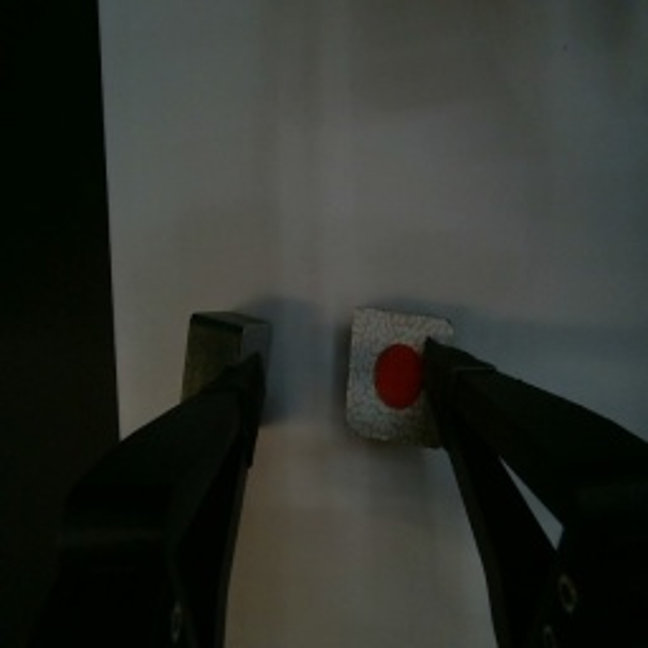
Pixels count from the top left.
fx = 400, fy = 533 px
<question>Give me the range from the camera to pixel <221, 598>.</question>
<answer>around 0.101 m</answer>
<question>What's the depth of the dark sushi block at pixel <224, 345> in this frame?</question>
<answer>around 0.138 m</answer>
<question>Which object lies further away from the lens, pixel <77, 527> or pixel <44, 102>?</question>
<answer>pixel <44, 102></answer>
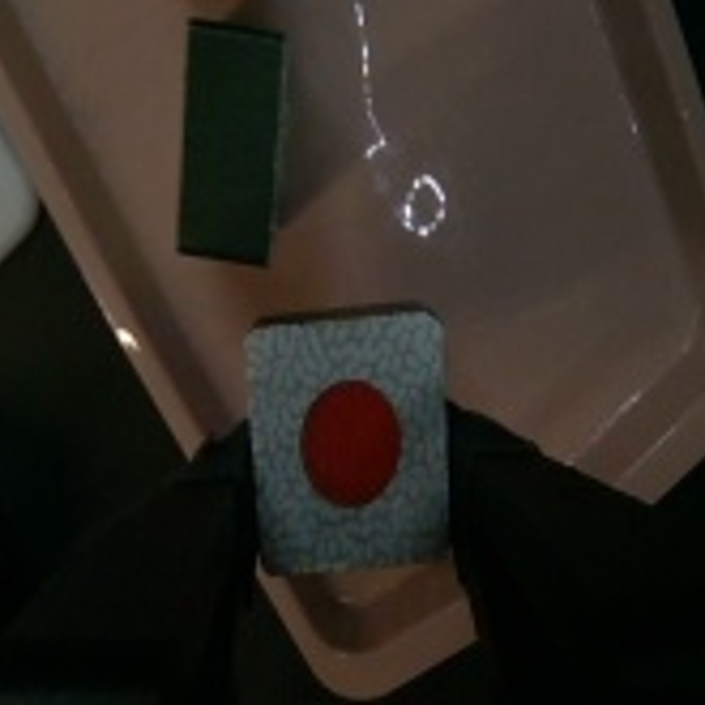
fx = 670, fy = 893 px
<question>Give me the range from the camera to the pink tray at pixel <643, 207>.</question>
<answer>around 0.188 m</answer>
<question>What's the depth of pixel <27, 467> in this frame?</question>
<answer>around 0.185 m</answer>
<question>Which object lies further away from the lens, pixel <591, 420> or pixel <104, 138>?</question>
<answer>pixel <591, 420></answer>
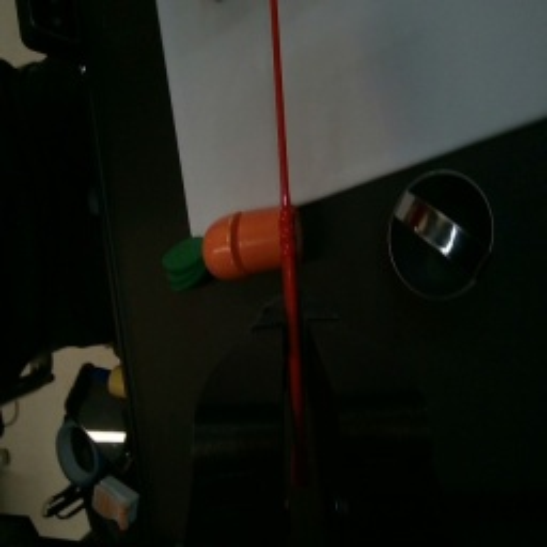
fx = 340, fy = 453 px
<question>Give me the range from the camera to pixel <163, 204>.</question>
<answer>around 0.310 m</answer>
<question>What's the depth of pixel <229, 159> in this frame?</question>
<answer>around 0.278 m</answer>
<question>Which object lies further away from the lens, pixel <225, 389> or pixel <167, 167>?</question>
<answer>pixel <167, 167></answer>
